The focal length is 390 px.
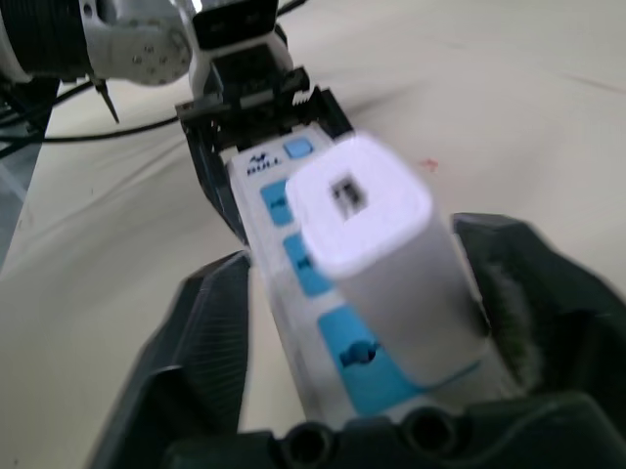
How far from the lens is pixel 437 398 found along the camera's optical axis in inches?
3.30

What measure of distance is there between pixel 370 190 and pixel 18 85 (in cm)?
26.9

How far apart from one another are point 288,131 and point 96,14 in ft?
0.443

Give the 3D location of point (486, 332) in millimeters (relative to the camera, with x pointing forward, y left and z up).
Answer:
(82, -38, -21)

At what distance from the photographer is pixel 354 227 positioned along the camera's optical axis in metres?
0.073

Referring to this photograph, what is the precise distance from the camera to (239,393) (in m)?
0.078

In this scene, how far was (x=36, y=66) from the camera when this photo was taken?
0.235m

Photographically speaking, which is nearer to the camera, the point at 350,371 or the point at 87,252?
the point at 350,371

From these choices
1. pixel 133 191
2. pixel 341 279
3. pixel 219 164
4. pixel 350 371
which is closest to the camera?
pixel 341 279

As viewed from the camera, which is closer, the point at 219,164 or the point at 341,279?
the point at 341,279

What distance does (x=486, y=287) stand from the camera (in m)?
0.081

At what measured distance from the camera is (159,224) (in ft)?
0.780

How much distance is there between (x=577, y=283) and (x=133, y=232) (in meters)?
0.233

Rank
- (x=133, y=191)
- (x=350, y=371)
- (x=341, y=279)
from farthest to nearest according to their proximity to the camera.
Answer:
1. (x=133, y=191)
2. (x=350, y=371)
3. (x=341, y=279)

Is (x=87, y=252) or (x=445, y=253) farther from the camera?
(x=87, y=252)

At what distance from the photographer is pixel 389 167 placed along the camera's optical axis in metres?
0.081

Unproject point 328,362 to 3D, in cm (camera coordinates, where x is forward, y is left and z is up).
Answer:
(10.0, -0.5, -3.3)

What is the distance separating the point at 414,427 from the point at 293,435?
1.8 centimetres

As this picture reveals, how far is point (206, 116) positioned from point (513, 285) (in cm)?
17.0

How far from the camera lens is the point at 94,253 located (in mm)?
232

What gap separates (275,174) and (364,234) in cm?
10.9

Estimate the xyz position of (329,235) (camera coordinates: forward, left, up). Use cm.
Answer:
(7.5, -0.4, 0.0)

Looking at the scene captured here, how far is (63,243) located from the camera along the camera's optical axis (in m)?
0.247
